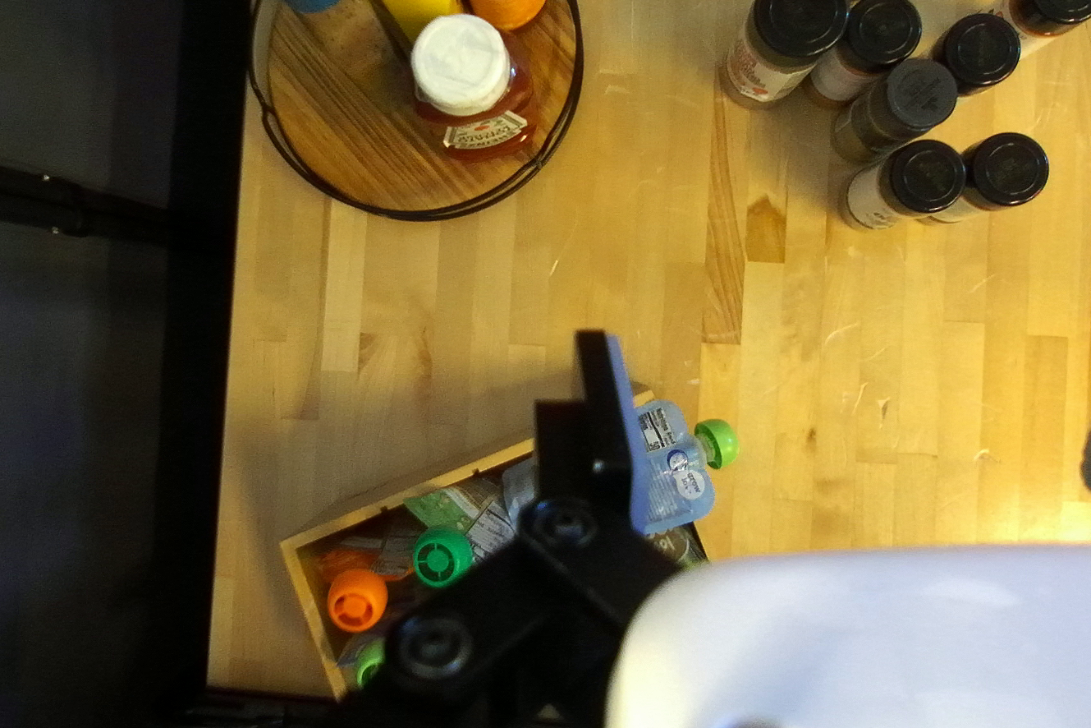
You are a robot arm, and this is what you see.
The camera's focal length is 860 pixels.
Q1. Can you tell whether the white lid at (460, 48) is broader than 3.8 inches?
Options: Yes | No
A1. No

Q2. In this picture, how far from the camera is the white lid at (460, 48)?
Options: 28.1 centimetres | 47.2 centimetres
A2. 47.2 centimetres

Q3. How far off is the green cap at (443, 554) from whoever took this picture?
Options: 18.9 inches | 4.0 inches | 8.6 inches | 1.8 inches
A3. 18.9 inches

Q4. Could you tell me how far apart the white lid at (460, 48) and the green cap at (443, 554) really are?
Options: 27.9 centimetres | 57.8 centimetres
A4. 27.9 centimetres

